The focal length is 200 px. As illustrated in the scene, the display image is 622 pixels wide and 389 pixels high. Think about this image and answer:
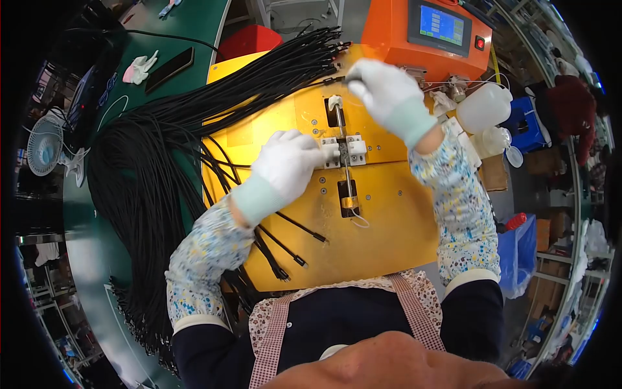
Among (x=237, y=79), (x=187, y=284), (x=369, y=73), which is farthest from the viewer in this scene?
(x=237, y=79)

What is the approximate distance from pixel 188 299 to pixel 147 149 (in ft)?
1.035

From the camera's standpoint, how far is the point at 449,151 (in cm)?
18.4

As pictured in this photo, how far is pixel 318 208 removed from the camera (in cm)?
32.1

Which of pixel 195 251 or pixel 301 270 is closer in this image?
pixel 195 251

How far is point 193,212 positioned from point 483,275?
18.43 inches

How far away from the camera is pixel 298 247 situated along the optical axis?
1.036 feet

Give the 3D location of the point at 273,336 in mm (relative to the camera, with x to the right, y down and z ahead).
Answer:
(-53, 169, 197)

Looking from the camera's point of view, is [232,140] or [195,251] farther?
[232,140]

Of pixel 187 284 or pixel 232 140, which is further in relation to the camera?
pixel 232 140

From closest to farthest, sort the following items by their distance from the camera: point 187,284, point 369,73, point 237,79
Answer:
point 369,73
point 187,284
point 237,79

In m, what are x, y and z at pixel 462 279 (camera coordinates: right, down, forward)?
(0.187, 0.104, 0.190)

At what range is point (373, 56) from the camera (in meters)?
0.328

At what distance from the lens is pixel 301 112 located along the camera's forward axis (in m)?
0.328

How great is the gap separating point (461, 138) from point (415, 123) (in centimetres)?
18.4

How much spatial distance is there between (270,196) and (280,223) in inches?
4.20

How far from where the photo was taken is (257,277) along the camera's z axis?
310mm

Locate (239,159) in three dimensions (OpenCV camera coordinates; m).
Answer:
(-0.133, -0.068, 0.321)

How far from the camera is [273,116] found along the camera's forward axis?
0.325 m

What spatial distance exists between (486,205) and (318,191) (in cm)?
26.4

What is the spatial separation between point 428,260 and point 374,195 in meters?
0.183

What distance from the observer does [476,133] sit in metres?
0.310

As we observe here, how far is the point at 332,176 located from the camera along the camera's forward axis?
12.62 inches
